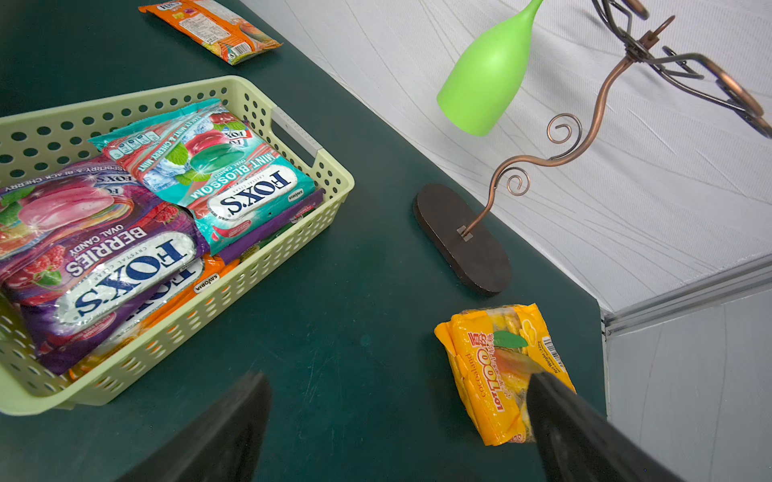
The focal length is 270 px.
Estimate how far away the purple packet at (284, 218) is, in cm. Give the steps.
True size ≈ 14.0 cm
Edges: (222, 258), (323, 195)
Size in pixels = √((323 - 222)² + (258 - 195)²) = 119 px
Distance from the camera = focal length × true size / size in pixels = 270 × 14.0 / 119 = 31.8 cm
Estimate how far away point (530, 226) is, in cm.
58.4
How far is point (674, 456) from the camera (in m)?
0.407
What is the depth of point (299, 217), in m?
0.351
